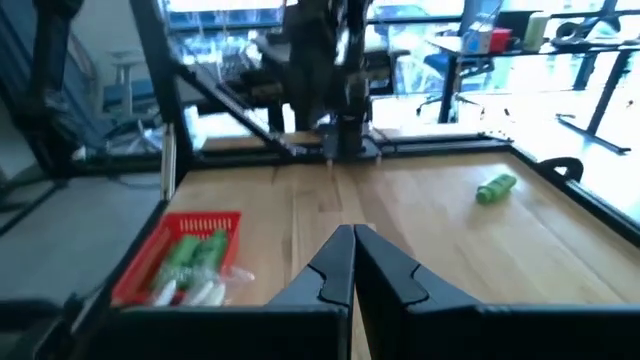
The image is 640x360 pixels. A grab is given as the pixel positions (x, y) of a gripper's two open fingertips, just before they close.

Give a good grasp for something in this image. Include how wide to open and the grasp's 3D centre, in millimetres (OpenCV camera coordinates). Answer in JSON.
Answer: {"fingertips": [[480, 182], [526, 192]], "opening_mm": 78, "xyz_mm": [329, 15, 602]}

